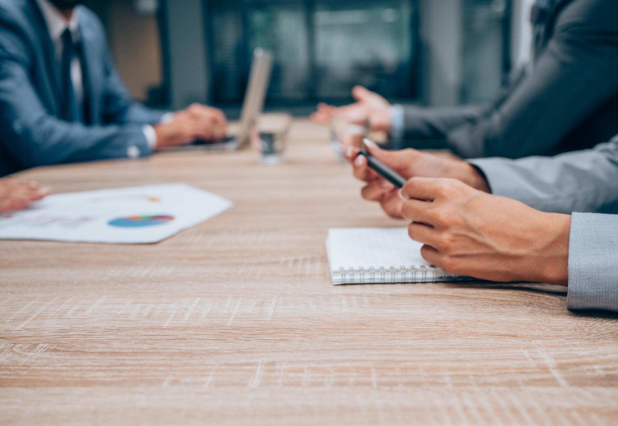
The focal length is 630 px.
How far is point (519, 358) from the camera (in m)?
0.467
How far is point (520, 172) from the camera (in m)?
0.706
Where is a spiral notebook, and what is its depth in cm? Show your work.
Location: (379, 257)
Edges: (326, 247), (469, 278)
Size in the image = √((469 - 326)² + (278 - 247)²) = 146 px
True size ≈ 13.9 cm
Depth = focal length · true size / size in the image = 630 · 13.9 / 146 = 60.0 cm
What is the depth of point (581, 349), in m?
0.476
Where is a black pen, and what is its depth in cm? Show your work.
Location: (382, 167)
Edges: (360, 147), (403, 186)
Size in the image = √((403 - 360)² + (186 - 147)²) = 58 px
True size ≈ 6.0 cm
Depth = focal length · true size / size in the image = 630 · 6.0 / 58 = 65.2 cm
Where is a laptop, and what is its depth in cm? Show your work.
Location: (248, 105)
Edges: (223, 151), (272, 53)
Size in the image = √((272 - 223)² + (151 - 53)²) = 110 px
True size ≈ 24.6 cm
Depth = focal length · true size / size in the image = 630 · 24.6 / 110 = 140.9 cm
